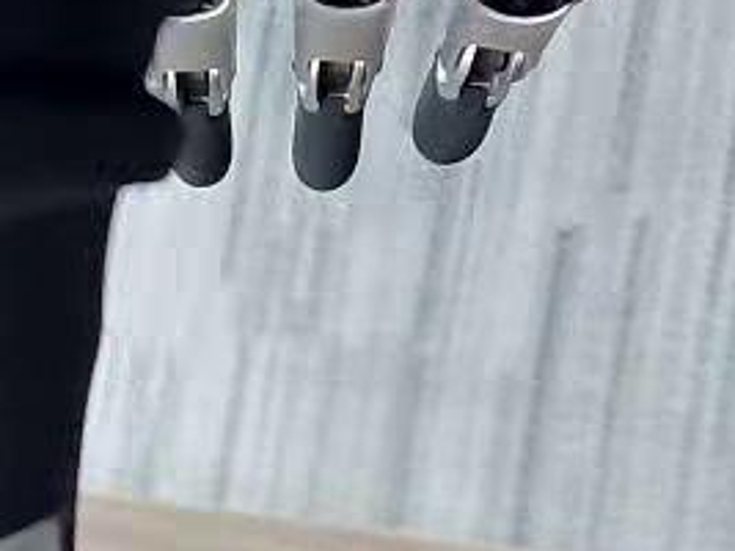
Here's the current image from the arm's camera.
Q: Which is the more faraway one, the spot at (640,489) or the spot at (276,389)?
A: The spot at (276,389), it's more distant.
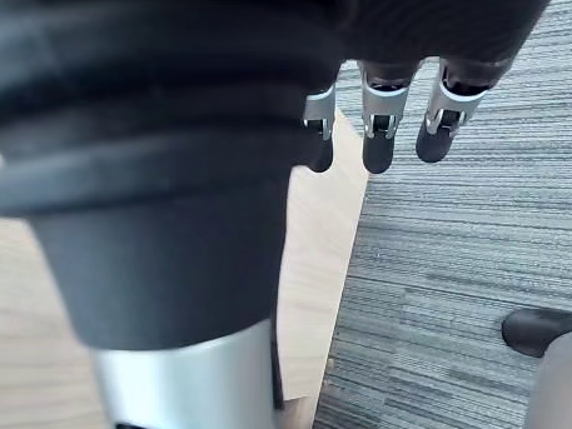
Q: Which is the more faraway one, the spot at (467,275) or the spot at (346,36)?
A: The spot at (467,275), it's more distant.
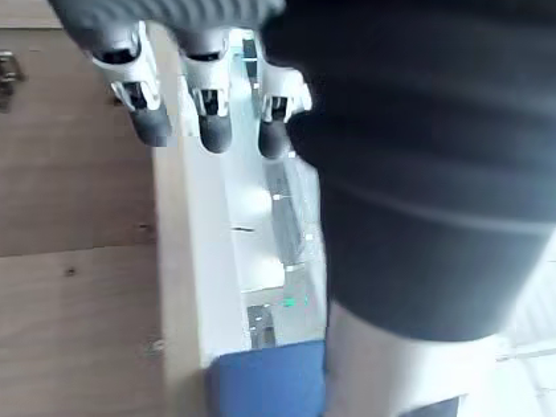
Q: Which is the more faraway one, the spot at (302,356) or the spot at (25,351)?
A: The spot at (25,351), it's more distant.
